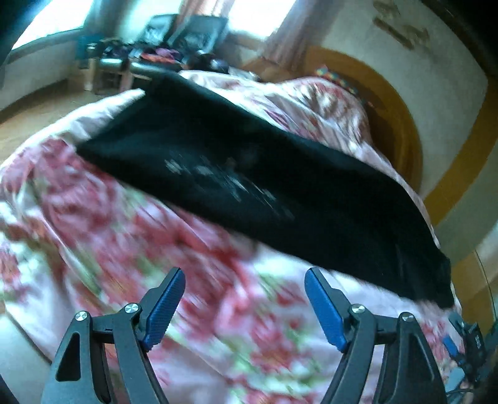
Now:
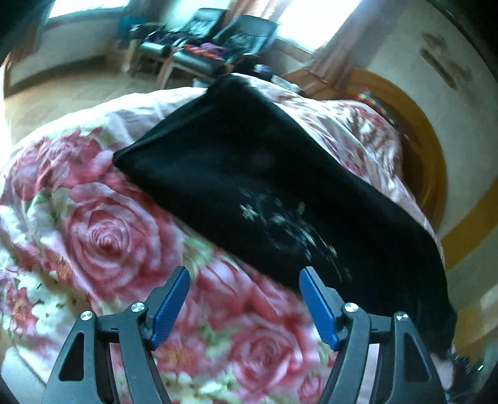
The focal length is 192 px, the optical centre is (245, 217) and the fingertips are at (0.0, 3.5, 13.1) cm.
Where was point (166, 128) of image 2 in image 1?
[114, 123]
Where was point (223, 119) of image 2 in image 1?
[161, 108]
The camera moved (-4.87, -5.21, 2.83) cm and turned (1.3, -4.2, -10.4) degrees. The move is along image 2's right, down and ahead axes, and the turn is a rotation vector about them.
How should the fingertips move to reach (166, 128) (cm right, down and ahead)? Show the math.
Same point in image 1: (114, 123)
Lens distortion: too large to triangulate
Depth ~ 15.9 cm
Right of the camera ~ -7.5 cm
Down from the camera ~ -8.6 cm
Offset = (right, down, depth) - fingertips = (-7.5, -8.6, 15.9) - (0.0, 3.5, 13.1) = (-7.5, -12.1, 2.8) cm
Between the fingers? no
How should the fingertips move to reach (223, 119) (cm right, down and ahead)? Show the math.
Same point in image 1: (161, 108)
Lens distortion: too large to triangulate
Depth ~ 20.3 cm
Right of the camera ~ -2.5 cm
Down from the camera ~ -11.5 cm
Offset = (right, down, depth) - fingertips = (-2.5, -11.5, 20.3) - (0.0, 3.5, 13.1) = (-2.5, -15.0, 7.2) cm
Between the fingers? no
